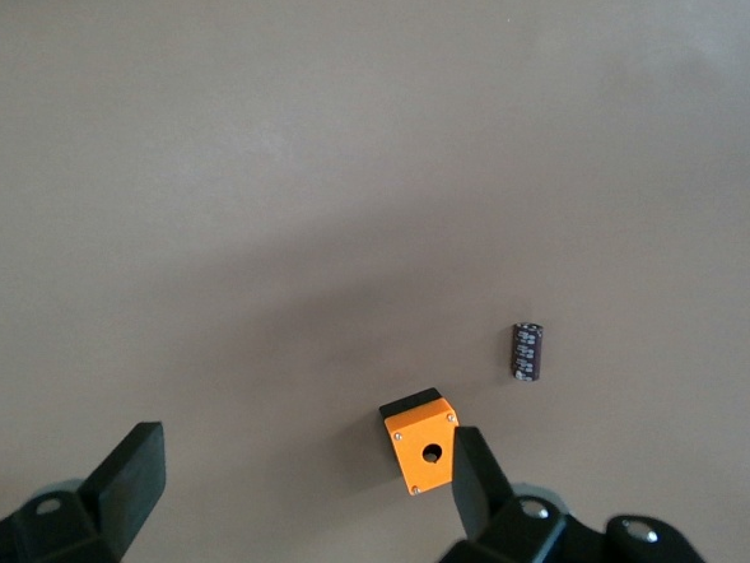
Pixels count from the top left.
Query: what's the in-plane offset to the cube at pixel (420, 441) from the tool tip's line
a) 0.093 meters right and 0.171 meters down
b) 0.093 meters left and 0.171 meters down
c) 0.093 meters right and 0.171 meters up
d) 0.093 meters left and 0.171 meters up
Result: a
Query: Depth to the cube at pixel (420, 441), please.
a) 0.267 meters
b) 0.516 meters
c) 0.997 meters
Result: b
